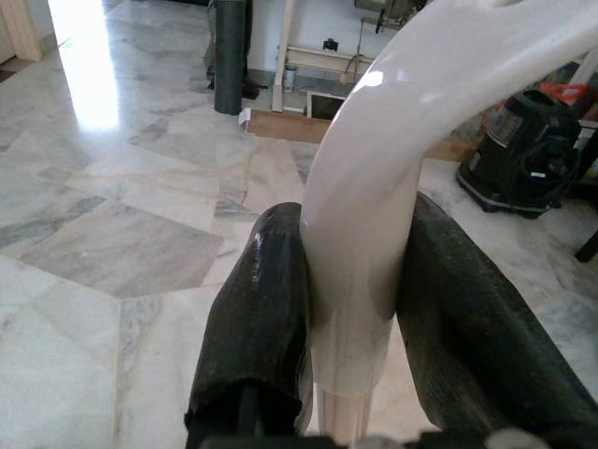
**Question:** nearer the camera? pixel 124,274 or pixel 232,223
**Answer:** Pixel 124,274.

**Question:** Which has the larger distance to the camera, pixel 118,195 or pixel 3,301?
**Answer:** Pixel 118,195.

**Question:** Compare the depth of pixel 159,357 and pixel 179,244. Which is farther?
**Answer:** Pixel 179,244.

**Question:** So how far away from us is pixel 100,270 in this picture? Answer in inches.
**Answer:** Roughly 38.3 inches.

**Question:** Please determine how far apart pixel 100,270 and pixel 179,244 are. Answer in inches.
**Answer:** Roughly 8.4 inches.

**Question:** Could you tell me how far apart pixel 232,223 and pixel 159,357 really are? Answer in inches.
**Answer:** Roughly 18.9 inches.

